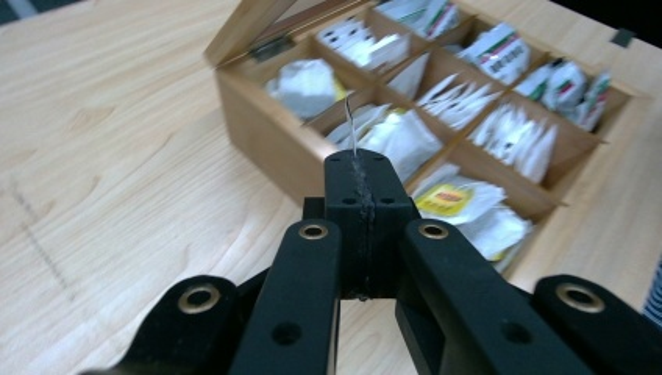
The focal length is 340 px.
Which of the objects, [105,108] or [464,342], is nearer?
[464,342]

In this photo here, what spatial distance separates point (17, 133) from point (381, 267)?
327mm

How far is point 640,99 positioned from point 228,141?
32.2cm

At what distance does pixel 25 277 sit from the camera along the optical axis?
208 mm

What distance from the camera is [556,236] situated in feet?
0.587

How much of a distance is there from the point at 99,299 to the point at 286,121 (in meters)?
0.158

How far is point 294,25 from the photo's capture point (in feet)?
0.838

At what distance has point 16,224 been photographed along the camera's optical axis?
227 mm

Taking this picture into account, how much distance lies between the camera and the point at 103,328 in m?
0.197

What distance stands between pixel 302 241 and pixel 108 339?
0.189m

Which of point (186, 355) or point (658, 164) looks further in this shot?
point (658, 164)

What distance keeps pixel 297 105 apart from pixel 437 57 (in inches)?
4.87

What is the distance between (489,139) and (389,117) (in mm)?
66

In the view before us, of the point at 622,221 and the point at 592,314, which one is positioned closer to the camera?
the point at 592,314

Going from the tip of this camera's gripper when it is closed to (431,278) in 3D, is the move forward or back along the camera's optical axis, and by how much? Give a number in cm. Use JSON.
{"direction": "back", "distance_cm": 5.1}

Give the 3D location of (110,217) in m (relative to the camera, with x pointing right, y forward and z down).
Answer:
(-0.154, 0.236, 0.022)

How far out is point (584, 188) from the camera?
19.9 centimetres

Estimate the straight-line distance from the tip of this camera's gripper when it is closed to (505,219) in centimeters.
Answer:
12.7

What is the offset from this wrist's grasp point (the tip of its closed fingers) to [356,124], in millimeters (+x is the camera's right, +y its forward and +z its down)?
(7, 111, -48)

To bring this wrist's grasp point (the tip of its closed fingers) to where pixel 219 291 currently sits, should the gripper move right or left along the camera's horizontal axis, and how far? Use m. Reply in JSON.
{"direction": "left", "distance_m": 0.030}

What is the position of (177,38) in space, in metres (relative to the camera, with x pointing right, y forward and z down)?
(-0.163, 0.360, -0.159)

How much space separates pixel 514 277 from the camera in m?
0.165

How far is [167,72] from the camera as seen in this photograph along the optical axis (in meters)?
0.328

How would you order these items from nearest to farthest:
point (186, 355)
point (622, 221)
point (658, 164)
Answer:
point (186, 355)
point (622, 221)
point (658, 164)

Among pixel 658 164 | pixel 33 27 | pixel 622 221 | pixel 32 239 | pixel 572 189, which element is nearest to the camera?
pixel 572 189

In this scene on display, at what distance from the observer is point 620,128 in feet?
0.758

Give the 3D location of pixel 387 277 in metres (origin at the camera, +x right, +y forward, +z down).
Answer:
(0.015, 0.085, 0.023)
